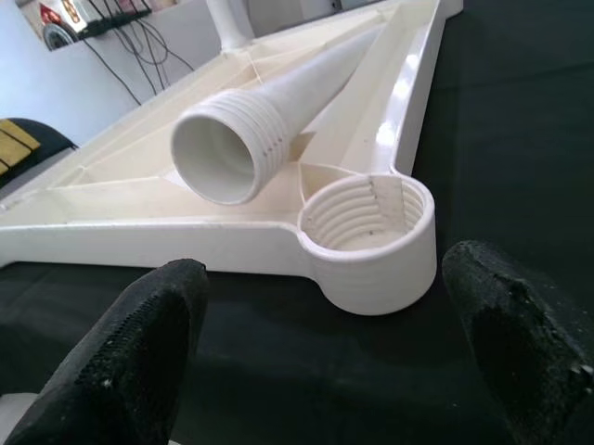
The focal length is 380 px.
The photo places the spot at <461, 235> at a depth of 0.180 m.
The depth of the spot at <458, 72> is 0.344 m.
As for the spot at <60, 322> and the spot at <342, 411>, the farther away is the spot at <60, 322>.
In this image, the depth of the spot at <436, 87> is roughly 0.332 m.
